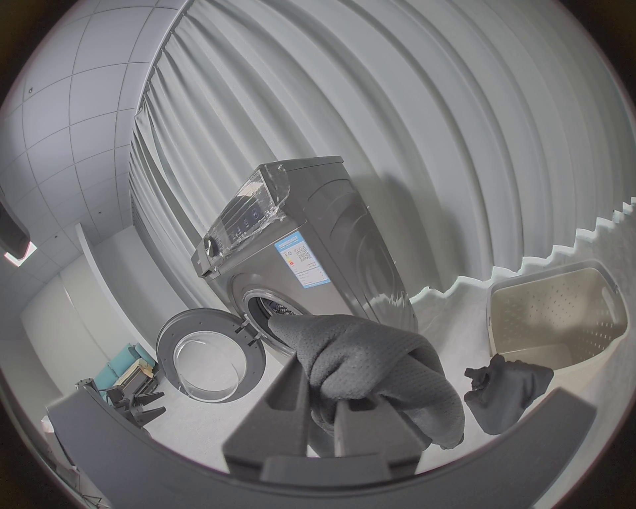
Of point (341, 95) and point (456, 146), the camera is farther from point (341, 95).
Straight-line distance, point (250, 247) to point (411, 162): 69.0 cm.
Point (434, 132) lies at roughly 50.5 cm from the camera.
